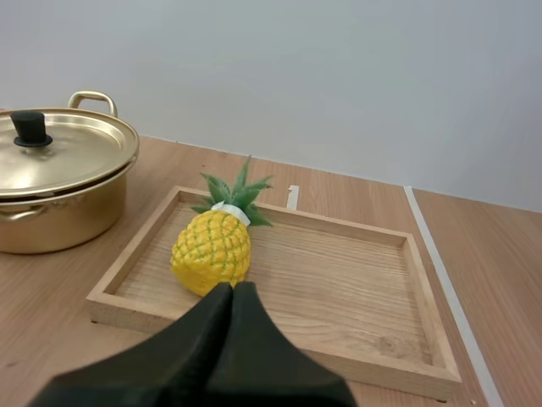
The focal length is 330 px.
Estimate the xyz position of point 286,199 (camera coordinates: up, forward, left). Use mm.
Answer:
(9, 408, -17)

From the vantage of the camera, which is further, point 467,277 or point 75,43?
point 75,43

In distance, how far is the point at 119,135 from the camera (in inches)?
12.82

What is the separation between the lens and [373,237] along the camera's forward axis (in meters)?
0.349

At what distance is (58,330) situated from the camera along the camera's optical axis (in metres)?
0.230

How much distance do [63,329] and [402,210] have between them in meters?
0.384

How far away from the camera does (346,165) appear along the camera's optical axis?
19.05 inches

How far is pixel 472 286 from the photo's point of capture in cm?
33.1

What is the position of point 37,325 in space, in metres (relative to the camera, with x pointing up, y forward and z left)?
(-0.084, 0.231, 0.167)

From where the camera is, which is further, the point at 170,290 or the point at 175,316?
the point at 170,290

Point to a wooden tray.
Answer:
(355,288)

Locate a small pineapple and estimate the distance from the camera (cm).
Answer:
[212, 250], 22.9 cm

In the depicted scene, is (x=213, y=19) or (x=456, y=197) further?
(x=456, y=197)

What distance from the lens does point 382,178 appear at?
1.596 feet

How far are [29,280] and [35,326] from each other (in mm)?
47

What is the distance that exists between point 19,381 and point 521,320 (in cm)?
40.0

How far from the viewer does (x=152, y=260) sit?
0.931 feet

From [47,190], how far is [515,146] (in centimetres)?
53.1

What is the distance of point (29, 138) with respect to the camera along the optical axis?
0.276 metres
